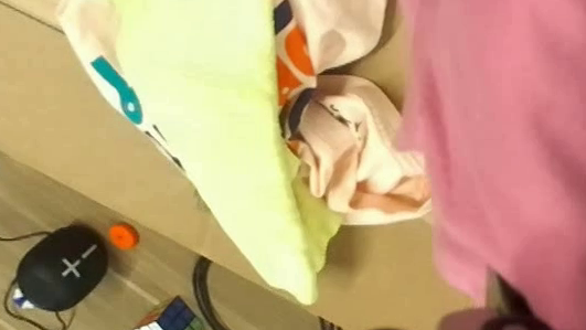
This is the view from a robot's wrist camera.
Is the surface at x=199, y=296 nearer than 30 in to the camera or not? Answer: no
Is the surface at x=298, y=135 nearer than 40 in to the camera or not? Answer: yes
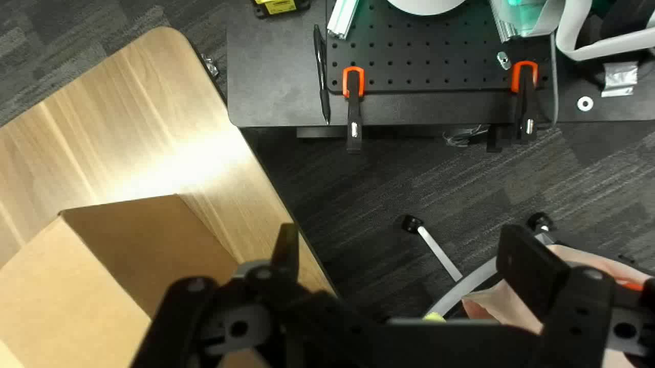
Is the surface at x=471, y=48 nearer than 10 in to the camera or not? Answer: no
Is the surface at x=576, y=66 nearer than 43 in to the camera or not? Answer: yes
